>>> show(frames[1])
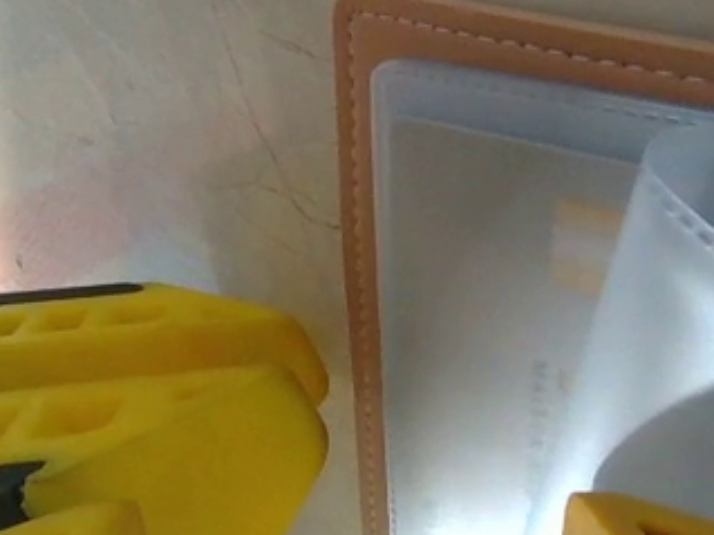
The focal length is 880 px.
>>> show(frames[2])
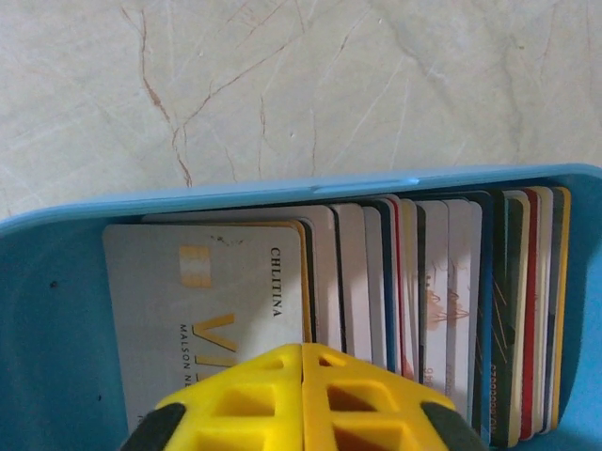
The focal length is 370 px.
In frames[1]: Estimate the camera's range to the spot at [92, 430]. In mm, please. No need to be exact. ~108 mm
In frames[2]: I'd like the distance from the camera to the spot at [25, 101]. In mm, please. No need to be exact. ~97 mm
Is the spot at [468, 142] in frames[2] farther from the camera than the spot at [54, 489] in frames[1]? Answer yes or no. Yes
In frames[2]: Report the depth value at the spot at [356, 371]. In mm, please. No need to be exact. ~75 mm
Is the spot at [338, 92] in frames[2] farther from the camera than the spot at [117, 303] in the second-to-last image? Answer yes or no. No
